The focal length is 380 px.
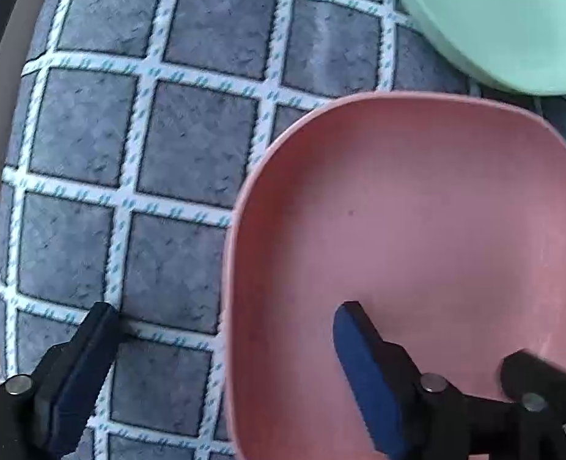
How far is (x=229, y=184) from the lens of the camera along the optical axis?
0.387 feet

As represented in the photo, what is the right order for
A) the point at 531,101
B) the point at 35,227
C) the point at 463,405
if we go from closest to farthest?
the point at 463,405 → the point at 35,227 → the point at 531,101

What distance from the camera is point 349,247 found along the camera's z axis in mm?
125

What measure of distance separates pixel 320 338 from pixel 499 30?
0.485ft

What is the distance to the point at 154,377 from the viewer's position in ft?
0.395

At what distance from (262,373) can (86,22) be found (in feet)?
0.453

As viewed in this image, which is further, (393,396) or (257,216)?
(257,216)

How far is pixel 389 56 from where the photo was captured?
12.3 cm

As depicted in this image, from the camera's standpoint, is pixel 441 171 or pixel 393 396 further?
pixel 441 171

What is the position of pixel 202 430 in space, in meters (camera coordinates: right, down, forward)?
(-0.028, 0.076, 0.125)

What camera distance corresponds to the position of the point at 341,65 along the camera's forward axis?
0.121m

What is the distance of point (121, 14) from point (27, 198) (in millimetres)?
73

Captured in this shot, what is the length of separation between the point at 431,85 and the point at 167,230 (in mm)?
109

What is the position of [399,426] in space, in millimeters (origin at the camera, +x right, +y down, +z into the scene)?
(26, 41, 69)

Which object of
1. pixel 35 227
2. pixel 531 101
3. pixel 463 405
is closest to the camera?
pixel 463 405

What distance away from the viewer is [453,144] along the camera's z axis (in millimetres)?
124

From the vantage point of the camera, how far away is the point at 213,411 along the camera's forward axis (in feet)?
0.409

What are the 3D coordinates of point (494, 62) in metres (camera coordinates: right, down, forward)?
(0.090, -0.066, 0.126)

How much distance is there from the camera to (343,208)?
0.405ft

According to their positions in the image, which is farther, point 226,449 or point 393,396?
point 226,449

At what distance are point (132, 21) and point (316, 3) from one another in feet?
0.215

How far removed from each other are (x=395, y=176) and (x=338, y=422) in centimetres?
9.3

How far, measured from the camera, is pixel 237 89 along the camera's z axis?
0.378ft
